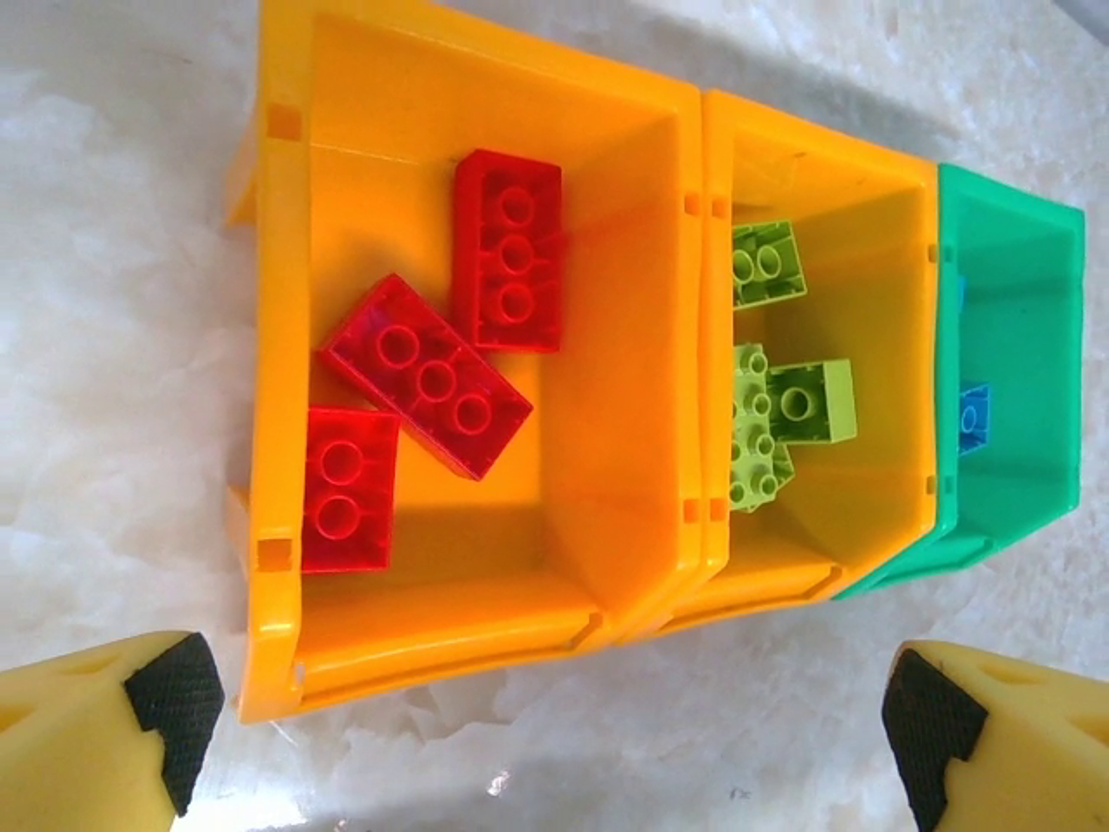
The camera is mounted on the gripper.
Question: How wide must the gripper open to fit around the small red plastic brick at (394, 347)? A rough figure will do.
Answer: Approx. 3 centimeters.

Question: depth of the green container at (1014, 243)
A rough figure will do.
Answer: Approx. 32 centimeters.

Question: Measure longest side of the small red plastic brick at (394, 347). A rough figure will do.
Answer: Approx. 6 centimeters.

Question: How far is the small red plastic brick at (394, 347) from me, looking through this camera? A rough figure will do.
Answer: Approx. 21 centimeters.

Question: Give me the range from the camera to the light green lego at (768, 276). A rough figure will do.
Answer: Approx. 27 centimeters.

